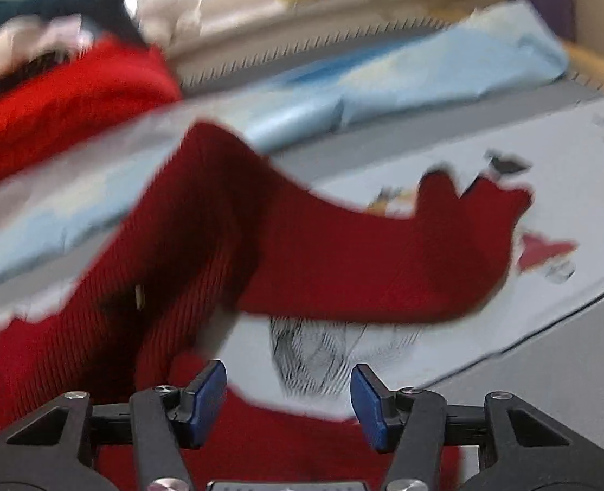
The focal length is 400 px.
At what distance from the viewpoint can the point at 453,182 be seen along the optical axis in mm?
335

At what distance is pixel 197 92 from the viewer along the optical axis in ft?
3.528

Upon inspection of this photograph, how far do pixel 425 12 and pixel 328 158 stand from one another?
94.7 centimetres

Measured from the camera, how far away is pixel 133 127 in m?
0.696

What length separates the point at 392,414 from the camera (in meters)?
0.090

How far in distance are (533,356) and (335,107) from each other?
1.576ft

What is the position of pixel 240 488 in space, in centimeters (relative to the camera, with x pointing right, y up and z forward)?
(-0.9, -3.8, 5.5)

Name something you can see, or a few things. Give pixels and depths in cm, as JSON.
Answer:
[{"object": "brighter red knit", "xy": [59, 113], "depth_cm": 62.4}]

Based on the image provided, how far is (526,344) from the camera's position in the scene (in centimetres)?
27.8

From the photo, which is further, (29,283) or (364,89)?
(364,89)

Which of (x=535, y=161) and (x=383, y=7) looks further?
(x=383, y=7)

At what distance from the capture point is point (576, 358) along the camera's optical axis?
0.252 metres

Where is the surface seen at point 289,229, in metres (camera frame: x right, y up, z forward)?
(-0.012, 0.015, 0.396)

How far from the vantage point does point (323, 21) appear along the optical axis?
44.46 inches

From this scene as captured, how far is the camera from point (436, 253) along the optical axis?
13.36 inches

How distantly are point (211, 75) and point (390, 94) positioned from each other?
727 millimetres

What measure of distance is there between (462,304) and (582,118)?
45.2 centimetres

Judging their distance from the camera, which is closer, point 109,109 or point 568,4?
point 109,109
